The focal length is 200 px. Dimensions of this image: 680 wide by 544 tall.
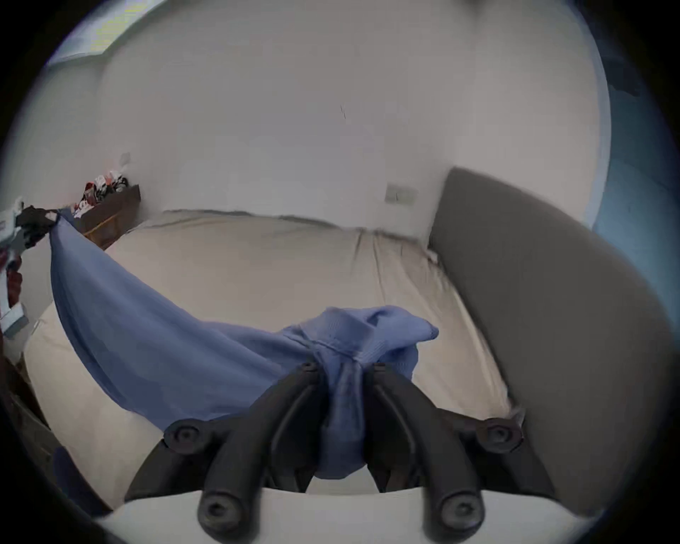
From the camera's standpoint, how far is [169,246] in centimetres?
77.2

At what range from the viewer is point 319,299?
0.67 metres

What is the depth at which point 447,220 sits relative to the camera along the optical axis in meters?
0.96

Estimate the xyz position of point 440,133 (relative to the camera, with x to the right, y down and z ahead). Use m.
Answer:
(0.554, -0.764, 0.841)

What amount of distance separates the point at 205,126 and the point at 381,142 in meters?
1.06

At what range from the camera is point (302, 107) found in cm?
81.1

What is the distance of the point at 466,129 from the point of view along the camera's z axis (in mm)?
797

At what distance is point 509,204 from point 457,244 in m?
0.36

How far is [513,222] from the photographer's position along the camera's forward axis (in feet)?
1.62

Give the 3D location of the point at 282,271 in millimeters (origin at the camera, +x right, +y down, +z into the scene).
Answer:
(-223, -6, 761)

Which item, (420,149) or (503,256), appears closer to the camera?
(503,256)

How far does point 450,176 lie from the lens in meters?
0.94

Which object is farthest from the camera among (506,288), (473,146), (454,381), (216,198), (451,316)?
(216,198)

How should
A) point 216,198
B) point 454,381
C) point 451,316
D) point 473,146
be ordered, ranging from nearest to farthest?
point 454,381 < point 451,316 < point 473,146 < point 216,198

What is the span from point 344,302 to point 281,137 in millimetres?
930

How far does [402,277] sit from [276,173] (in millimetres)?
886

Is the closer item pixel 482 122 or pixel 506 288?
pixel 506 288

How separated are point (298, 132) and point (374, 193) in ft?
1.80

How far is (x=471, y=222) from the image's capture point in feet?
2.45

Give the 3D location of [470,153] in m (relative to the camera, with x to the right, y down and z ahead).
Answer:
(0.748, -0.681, 0.856)

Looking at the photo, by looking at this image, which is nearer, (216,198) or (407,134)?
(407,134)

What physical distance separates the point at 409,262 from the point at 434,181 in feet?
1.69

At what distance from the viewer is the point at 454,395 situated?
41.6cm
